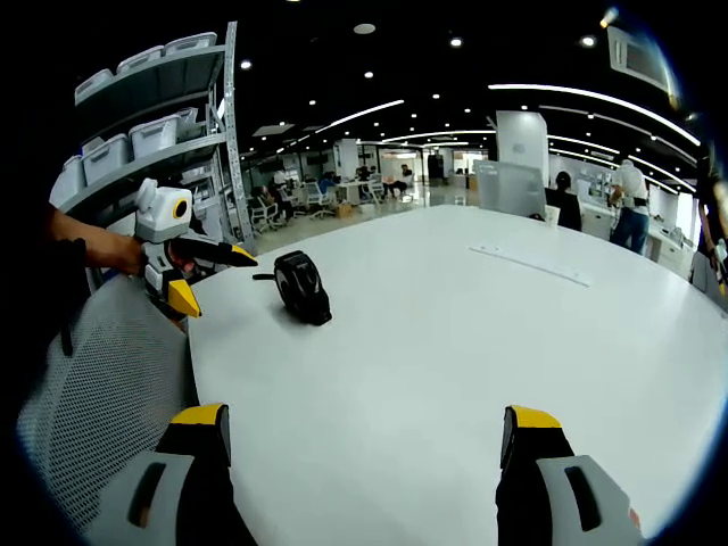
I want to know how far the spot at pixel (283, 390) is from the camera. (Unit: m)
0.215
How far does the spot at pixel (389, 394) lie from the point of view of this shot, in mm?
204
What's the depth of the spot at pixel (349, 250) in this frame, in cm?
55.1
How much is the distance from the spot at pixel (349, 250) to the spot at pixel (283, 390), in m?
0.389
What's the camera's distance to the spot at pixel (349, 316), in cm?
32.0
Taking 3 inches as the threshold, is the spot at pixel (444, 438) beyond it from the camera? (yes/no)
yes
